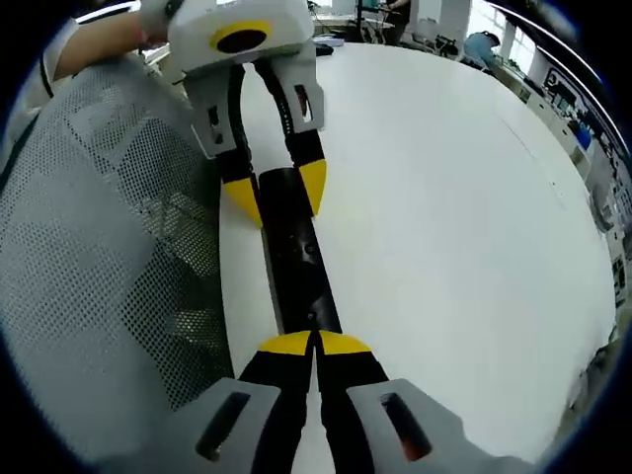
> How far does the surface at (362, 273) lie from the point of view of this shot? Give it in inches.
6in.
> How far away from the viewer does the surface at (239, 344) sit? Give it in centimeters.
14cm.
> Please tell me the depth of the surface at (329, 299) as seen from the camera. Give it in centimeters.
14cm.
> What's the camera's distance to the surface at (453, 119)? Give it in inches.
10in.
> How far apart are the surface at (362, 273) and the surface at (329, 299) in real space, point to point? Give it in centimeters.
4cm.
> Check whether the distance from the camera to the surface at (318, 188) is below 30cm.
Yes.
